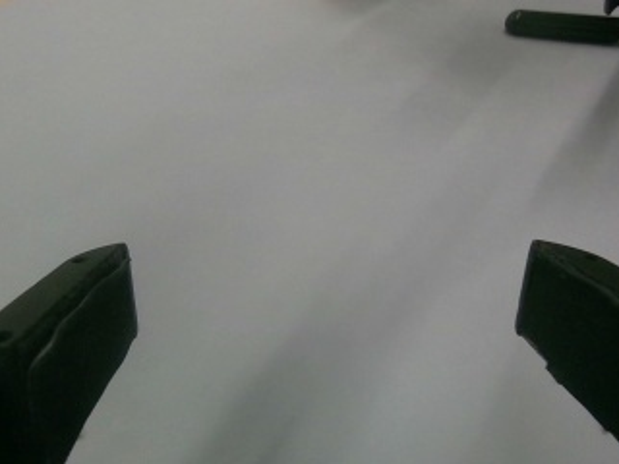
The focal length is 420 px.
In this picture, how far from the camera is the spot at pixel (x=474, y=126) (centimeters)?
Approximately 25.7 centimeters.
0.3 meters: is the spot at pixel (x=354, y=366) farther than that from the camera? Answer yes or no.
No.
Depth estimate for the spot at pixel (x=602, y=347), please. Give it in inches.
Approximately 2.9 inches.
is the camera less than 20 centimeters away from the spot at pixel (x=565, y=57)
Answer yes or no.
No.
